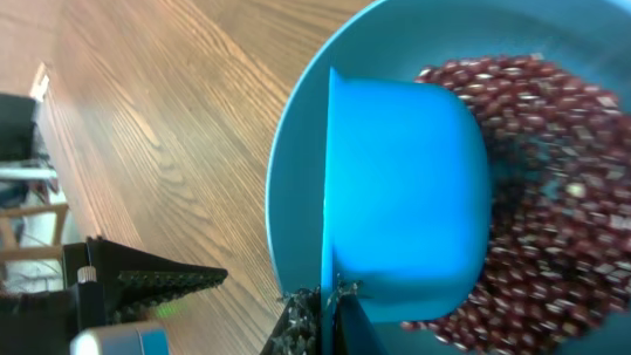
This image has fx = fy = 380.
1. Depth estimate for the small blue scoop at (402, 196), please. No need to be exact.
0.11 m
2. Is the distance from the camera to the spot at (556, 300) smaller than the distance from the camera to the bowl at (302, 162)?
Yep
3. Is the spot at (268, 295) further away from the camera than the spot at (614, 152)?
Yep
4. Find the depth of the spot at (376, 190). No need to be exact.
0.11 m
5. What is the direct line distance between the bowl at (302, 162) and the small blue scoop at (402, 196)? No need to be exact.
0.09 m
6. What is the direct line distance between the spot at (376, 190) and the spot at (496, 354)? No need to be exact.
0.11 m
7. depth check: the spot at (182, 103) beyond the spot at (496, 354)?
Yep
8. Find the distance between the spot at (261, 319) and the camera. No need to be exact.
0.34 m
